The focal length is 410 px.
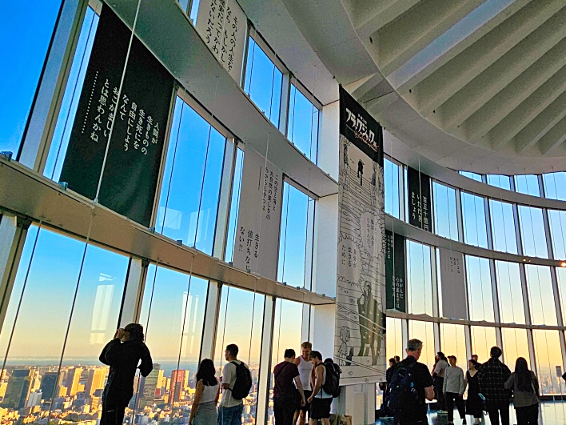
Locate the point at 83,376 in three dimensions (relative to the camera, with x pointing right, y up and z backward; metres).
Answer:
(-1.63, -1.39, -3.76)

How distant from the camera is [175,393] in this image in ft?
15.2

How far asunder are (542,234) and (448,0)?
9724 millimetres

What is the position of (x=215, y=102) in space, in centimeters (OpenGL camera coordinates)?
(-82, 143, -554)

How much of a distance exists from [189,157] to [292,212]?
251cm

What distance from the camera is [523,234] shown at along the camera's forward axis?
41.5 ft

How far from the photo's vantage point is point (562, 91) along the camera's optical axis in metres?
8.63

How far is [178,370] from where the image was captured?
4.71 m

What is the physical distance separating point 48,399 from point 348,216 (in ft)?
17.8

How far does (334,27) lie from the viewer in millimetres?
6635

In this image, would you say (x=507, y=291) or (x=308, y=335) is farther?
(x=507, y=291)

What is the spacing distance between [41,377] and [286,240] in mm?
4104

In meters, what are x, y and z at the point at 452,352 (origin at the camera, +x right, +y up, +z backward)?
(4.71, -3.88, -10.51)

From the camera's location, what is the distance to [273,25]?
6516 millimetres

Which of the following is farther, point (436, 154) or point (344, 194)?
point (436, 154)

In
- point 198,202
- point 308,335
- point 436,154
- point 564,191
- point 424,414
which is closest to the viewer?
point 424,414

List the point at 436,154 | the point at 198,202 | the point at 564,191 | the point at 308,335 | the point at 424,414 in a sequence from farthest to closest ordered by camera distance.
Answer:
the point at 564,191 > the point at 436,154 > the point at 308,335 > the point at 198,202 > the point at 424,414

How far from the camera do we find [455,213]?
39.4 feet

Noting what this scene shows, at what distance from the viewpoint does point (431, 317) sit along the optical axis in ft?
33.5

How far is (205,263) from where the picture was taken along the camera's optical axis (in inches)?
175

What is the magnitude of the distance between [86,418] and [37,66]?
289cm

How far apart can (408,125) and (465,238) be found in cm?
462
